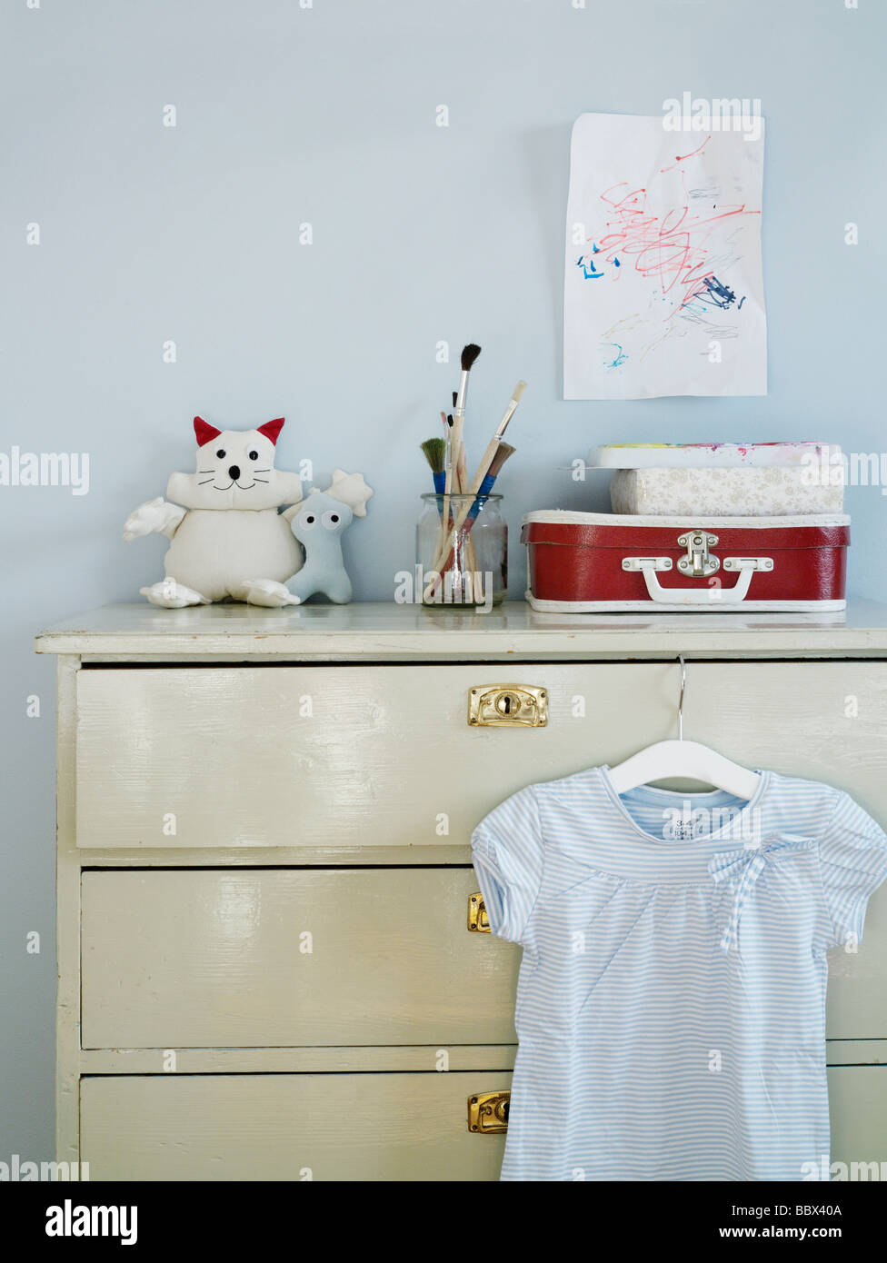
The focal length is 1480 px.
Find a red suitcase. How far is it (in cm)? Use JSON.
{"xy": [685, 562], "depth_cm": 144.1}
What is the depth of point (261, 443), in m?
1.592
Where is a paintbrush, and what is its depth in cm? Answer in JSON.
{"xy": [459, 420], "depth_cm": 154.7}
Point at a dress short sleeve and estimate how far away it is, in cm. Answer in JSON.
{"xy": [509, 863], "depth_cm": 131.7}
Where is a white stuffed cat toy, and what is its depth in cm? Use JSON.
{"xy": [225, 523], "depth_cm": 158.7}
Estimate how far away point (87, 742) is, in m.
1.325
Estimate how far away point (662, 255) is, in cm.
165.8
